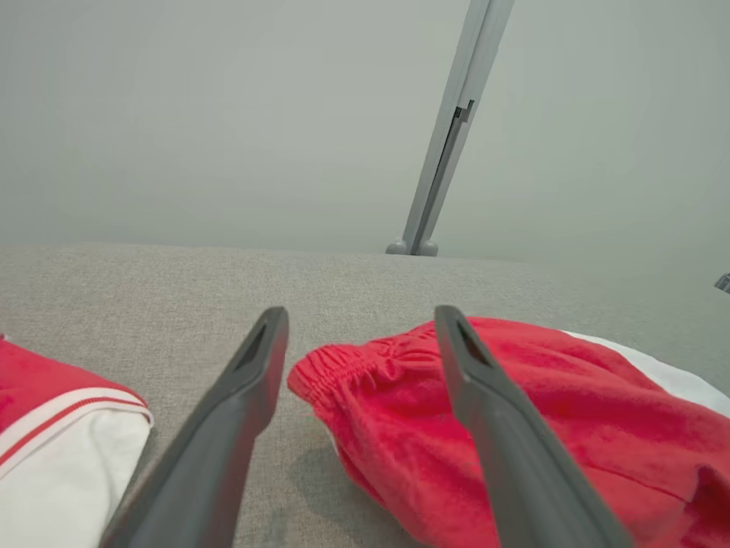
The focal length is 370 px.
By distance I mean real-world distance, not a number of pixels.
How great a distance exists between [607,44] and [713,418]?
0.662 meters

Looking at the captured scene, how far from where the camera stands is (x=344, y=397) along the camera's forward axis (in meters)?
0.129

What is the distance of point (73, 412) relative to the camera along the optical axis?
0.157 meters

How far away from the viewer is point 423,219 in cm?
72.5

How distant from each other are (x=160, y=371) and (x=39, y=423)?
6.8 centimetres

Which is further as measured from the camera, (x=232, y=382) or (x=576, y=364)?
(x=576, y=364)

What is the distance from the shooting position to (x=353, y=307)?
0.308m

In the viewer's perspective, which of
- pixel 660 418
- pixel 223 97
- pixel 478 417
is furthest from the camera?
pixel 223 97

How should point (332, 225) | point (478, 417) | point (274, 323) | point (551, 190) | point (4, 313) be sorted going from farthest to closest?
point (551, 190)
point (332, 225)
point (4, 313)
point (274, 323)
point (478, 417)

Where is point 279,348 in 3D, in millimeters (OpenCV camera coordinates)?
(-21, 18, 92)

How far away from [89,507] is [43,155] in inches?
21.65

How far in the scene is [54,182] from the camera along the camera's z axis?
0.522m

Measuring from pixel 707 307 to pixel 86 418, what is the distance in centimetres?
66.2

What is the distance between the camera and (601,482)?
149mm

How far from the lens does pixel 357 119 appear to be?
0.580m

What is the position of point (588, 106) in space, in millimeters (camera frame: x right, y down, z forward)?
(399, -300, 664)

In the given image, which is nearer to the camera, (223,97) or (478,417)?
(478,417)

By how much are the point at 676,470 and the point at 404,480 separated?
0.404ft

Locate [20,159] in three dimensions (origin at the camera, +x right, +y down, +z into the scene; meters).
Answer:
(-0.466, -0.155, 0.497)

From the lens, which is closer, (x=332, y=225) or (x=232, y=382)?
(x=232, y=382)

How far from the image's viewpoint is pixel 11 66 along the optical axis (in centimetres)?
44.1

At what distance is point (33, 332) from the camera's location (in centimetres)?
22.7

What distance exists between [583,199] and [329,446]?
797mm
